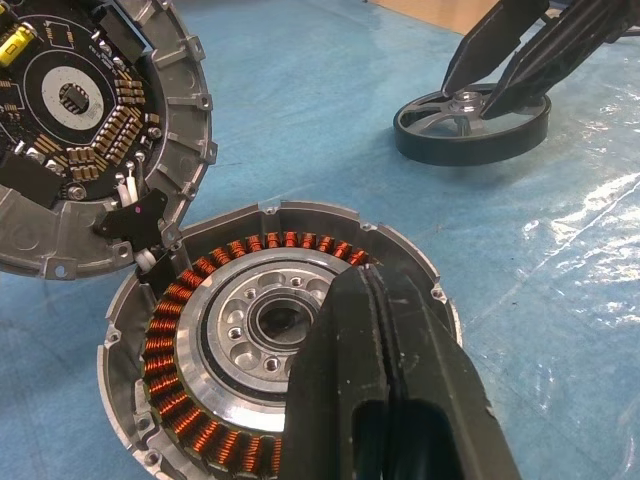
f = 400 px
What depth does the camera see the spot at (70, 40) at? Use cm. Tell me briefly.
Maybe 9.9 cm.
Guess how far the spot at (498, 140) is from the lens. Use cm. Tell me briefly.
Depth: 20.0 cm.
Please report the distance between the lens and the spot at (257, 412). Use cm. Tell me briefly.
I'd estimate 9.5 cm.
